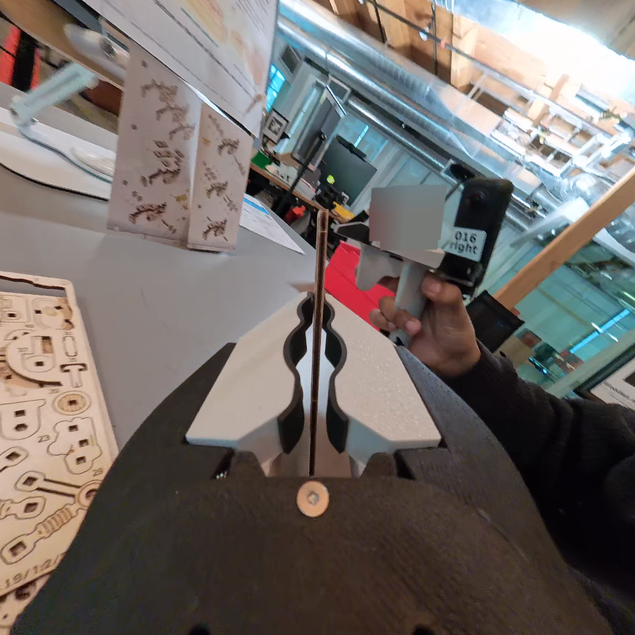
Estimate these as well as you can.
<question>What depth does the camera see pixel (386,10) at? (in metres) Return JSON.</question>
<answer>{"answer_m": 3.375}</answer>
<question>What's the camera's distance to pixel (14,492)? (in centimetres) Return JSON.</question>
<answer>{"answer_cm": 10.0}</answer>
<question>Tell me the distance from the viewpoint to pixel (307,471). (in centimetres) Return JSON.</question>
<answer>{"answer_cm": 20.1}</answer>
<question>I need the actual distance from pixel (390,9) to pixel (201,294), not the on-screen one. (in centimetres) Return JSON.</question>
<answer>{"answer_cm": 563.6}</answer>
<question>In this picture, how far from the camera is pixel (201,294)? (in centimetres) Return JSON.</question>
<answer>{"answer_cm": 29.2}</answer>
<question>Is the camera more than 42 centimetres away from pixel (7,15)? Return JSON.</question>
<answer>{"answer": false}</answer>
